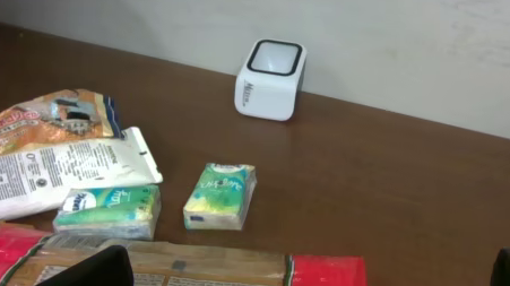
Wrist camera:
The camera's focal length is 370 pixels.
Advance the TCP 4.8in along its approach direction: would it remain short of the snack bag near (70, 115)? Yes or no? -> Yes.
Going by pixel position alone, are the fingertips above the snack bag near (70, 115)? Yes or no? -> No.
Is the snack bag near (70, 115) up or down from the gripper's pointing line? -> down
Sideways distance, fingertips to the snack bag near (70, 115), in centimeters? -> left: 24.8
